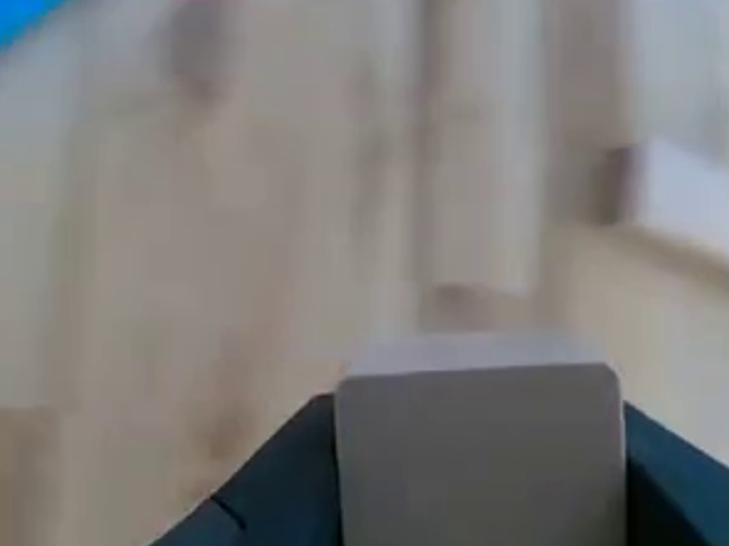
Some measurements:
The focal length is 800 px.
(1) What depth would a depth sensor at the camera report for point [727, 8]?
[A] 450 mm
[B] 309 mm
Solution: B
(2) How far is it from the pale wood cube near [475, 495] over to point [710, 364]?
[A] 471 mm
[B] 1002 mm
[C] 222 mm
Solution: C
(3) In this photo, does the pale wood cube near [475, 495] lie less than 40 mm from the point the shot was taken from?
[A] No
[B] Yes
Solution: A
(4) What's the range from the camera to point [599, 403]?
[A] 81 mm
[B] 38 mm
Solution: A
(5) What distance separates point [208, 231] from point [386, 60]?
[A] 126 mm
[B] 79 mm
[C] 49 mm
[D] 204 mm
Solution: B
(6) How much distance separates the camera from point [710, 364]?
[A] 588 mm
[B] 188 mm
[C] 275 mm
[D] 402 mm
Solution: C
